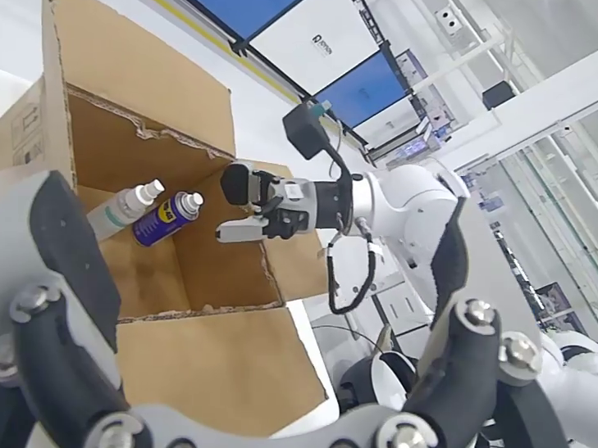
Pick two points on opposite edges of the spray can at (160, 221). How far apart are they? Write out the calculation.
Real size ≈ 11.3 cm
Edge pixels: (135, 237), (201, 197)
Apparent size = √((201 - 135)² + (237 - 197)²) = 77 px
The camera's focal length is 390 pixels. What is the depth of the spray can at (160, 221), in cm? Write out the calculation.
Distance = focal length · real size / apparent size = 390 · 11.3 / 77 = 57.2 cm
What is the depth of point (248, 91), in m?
3.12
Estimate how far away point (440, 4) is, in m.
5.93
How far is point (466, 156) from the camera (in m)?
5.34
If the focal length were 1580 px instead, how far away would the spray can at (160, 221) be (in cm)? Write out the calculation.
Distance = focal length · real size / apparent size = 1580 · 11.3 / 77 = 231.9 cm
